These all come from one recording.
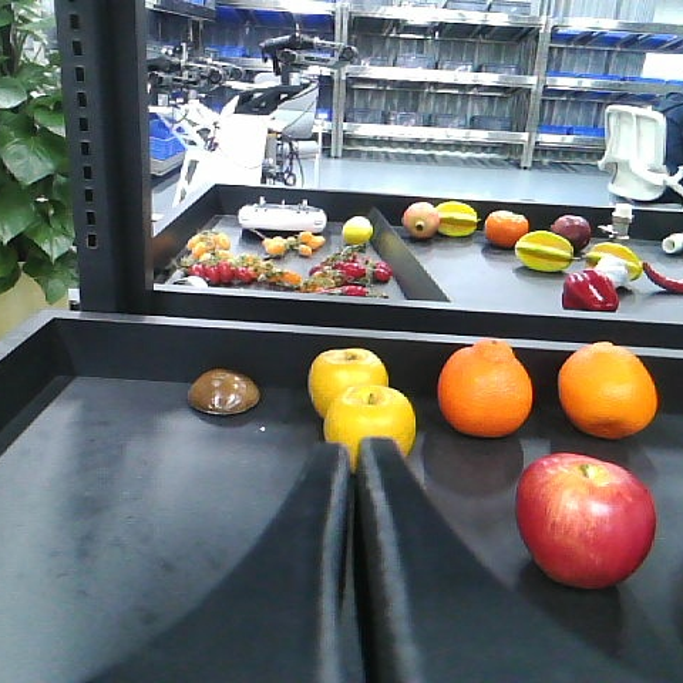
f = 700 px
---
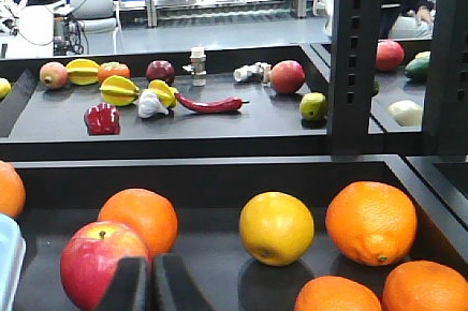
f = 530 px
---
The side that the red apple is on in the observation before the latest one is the right.
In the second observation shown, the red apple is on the left.
